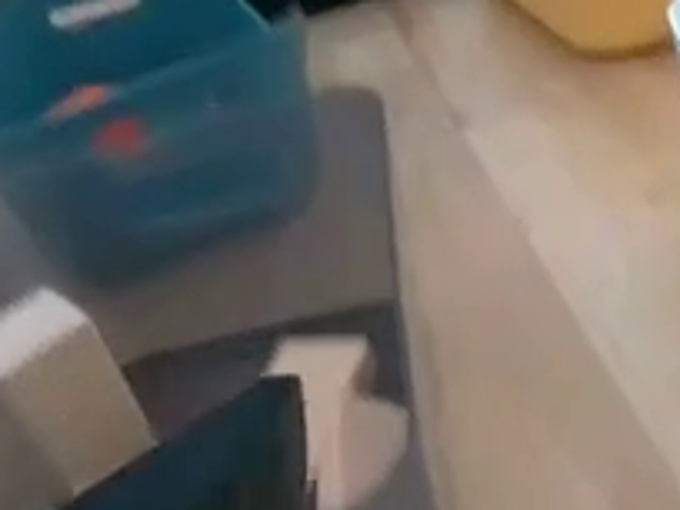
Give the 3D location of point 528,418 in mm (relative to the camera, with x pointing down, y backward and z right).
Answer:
(47, -308, 55)

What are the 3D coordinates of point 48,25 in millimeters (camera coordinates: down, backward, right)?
(-116, -557, -145)

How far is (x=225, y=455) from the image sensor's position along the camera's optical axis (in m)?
0.09

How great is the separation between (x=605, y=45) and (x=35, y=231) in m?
0.26

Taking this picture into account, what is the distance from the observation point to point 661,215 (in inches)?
14.67

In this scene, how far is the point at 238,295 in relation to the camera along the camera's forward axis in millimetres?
383

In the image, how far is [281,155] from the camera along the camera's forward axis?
0.43 m

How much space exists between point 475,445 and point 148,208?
178 millimetres

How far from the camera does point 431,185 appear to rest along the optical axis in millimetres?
437

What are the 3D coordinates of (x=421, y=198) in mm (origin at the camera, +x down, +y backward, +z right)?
(-23, -432, 34)

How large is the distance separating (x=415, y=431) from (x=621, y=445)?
0.06 meters

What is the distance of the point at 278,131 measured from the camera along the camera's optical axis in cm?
42.7

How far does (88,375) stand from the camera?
0.30 meters

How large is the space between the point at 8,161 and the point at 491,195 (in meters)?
0.18

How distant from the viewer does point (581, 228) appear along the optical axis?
1.251ft

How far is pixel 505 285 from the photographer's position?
36.6cm

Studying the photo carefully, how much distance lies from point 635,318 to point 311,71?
295mm
